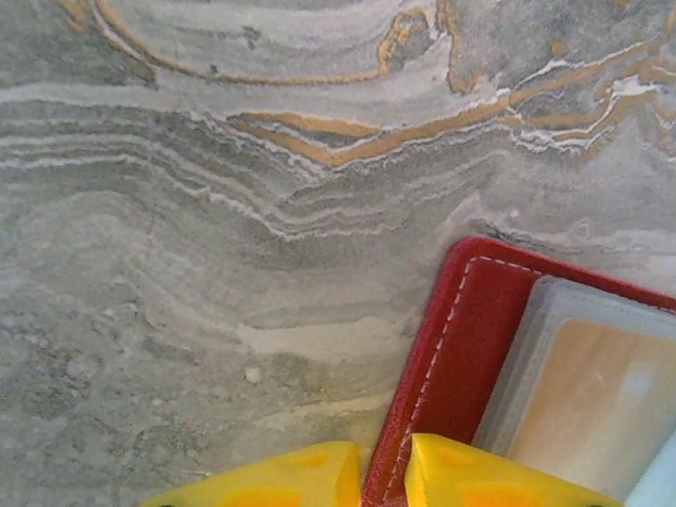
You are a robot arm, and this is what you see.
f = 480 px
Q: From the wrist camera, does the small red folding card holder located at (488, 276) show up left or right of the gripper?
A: right
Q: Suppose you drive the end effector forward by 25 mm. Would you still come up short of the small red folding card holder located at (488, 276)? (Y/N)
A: N
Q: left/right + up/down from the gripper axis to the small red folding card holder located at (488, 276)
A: right by 19 mm / up by 34 mm
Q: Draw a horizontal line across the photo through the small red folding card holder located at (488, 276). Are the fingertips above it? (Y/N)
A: N
